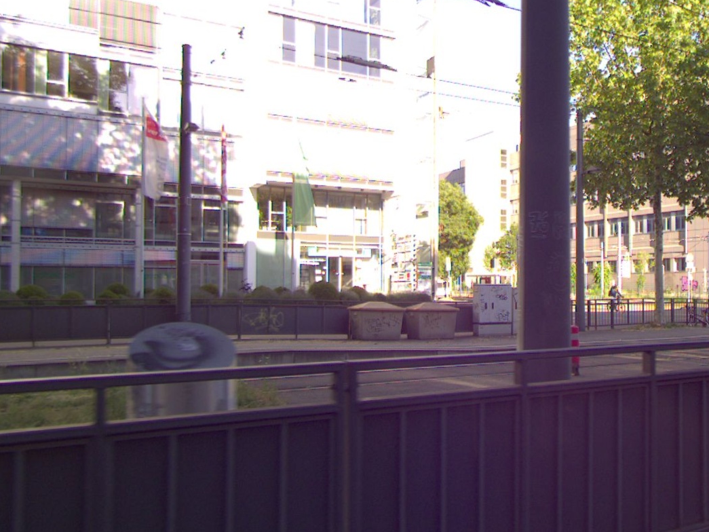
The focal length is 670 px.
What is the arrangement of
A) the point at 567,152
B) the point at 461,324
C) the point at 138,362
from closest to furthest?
the point at 567,152 < the point at 138,362 < the point at 461,324

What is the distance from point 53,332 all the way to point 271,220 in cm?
2902

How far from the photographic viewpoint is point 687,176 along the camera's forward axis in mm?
20453

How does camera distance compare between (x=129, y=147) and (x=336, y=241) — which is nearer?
(x=129, y=147)

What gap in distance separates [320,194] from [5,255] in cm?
1719

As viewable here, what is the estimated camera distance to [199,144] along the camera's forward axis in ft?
133

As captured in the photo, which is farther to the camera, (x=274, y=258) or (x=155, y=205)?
(x=155, y=205)

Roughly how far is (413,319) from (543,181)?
14.3 metres

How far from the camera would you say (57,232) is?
3760 centimetres

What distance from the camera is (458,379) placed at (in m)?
10.2

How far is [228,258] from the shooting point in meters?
41.1

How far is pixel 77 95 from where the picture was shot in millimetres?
36733

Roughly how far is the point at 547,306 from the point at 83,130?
121 ft

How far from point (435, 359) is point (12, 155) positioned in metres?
29.8

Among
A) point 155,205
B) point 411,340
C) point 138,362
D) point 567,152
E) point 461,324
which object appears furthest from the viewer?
point 155,205

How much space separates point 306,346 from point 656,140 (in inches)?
563

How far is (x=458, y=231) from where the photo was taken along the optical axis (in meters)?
54.7

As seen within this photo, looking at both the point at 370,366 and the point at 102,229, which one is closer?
the point at 370,366

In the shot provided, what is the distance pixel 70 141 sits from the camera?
3644 centimetres

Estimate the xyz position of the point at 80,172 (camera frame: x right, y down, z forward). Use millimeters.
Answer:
(-13680, -4595, 36705)

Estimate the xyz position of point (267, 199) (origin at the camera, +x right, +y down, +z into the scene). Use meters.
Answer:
(-5.09, -3.86, 42.05)

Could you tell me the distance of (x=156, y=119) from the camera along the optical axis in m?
38.3

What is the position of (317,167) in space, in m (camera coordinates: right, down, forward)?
(-2.09, -5.66, 40.96)
